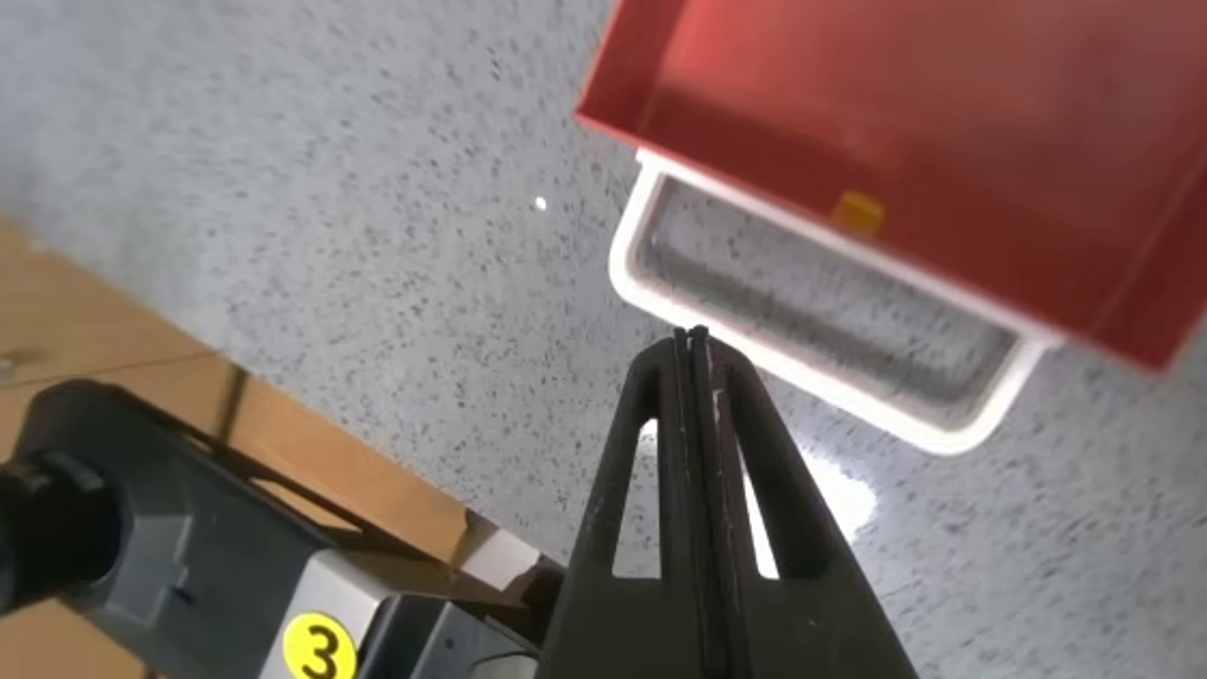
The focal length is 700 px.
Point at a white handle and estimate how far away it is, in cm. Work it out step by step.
Pixel: (941, 437)
Endpoints: (621, 222), (1012, 401)
Size in the image = sqrt((1012 - 621)^2 + (401 - 222)^2) = 430 px
Physical size: about 14.9 cm
Depth = focal length * physical size / size in the image = 700 * 14.9 / 430 = 24.3 cm
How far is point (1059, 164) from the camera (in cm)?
24.6
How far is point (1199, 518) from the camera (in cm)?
25.3
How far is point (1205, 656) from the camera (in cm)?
26.1
